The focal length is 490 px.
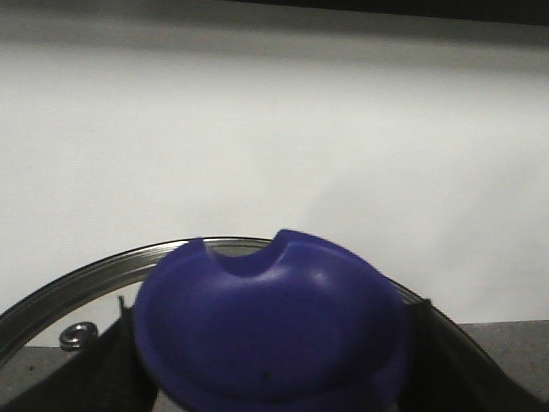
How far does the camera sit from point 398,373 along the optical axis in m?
0.10

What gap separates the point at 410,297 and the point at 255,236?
0.18 m

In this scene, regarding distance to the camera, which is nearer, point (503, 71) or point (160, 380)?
point (160, 380)

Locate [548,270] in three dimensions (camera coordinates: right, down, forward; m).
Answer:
(0.266, 0.062, 0.480)

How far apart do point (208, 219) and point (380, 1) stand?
207 millimetres

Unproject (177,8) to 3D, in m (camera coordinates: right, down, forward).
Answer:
(-0.059, -0.121, 0.302)

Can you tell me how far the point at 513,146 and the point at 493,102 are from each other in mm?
47

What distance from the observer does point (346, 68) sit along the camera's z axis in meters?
0.34

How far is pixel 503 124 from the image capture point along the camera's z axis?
387 millimetres

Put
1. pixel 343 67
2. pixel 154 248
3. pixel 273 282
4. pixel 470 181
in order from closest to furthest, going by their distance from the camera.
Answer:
pixel 273 282 → pixel 154 248 → pixel 343 67 → pixel 470 181

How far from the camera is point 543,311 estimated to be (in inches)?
20.03

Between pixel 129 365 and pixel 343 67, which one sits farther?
pixel 343 67

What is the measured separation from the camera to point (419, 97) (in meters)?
0.36

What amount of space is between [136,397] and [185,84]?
26.3 cm

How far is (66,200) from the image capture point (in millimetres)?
362

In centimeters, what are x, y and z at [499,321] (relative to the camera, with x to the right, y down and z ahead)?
(23.0, 11.8, 50.7)

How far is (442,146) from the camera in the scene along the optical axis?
0.39m

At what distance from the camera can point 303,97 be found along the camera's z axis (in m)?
0.35

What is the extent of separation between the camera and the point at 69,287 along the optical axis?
166mm

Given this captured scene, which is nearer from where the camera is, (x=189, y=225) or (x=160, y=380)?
(x=160, y=380)

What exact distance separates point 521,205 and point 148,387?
0.41m

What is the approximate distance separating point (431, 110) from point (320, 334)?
0.976ft

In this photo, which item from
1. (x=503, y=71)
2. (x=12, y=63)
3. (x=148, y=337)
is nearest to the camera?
(x=148, y=337)
